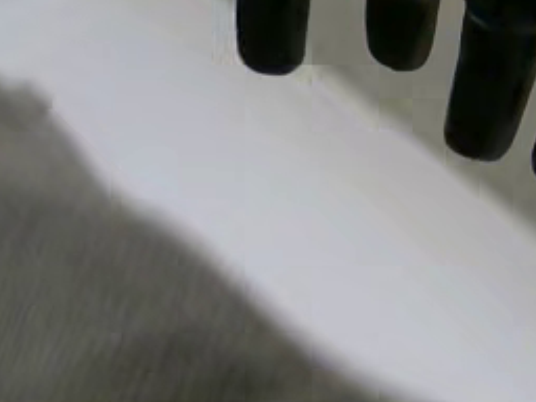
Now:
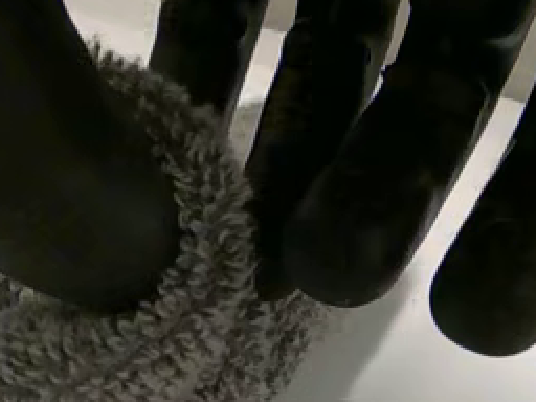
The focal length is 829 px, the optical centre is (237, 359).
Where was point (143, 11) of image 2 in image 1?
[379, 141]
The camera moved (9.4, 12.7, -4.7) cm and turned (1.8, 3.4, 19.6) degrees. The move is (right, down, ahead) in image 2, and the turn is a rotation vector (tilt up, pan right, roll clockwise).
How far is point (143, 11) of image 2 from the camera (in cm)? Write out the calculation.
In image 1: (379, 141)
Lens distortion: small
With the camera's turn undone = (379, 141) rotated by (-1.8, -3.4, -19.6) degrees = (253, 143)
Parallax in y = 143 - 11 = 132 px
Pixels from centre = 143 - 359 = -216 px
Depth = (focal length * move down - pixels from centre * move ahead) / parallax = (829 * 12.7 - (-216) * (-4.7)) / 132 = (10528.3 - 1015.2) / 132 = 9513.1 / 132 = 72.1 cm
